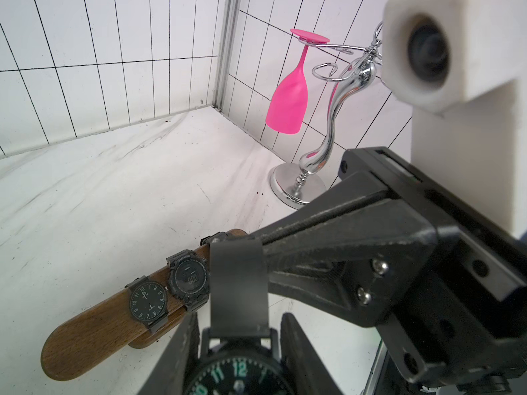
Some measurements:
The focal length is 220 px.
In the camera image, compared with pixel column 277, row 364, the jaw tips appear higher.
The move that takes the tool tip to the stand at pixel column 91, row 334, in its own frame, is 14 cm left, 12 cm down and 7 cm forward.
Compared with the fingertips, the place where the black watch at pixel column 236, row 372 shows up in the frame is lower.
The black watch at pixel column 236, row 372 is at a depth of 7 cm.
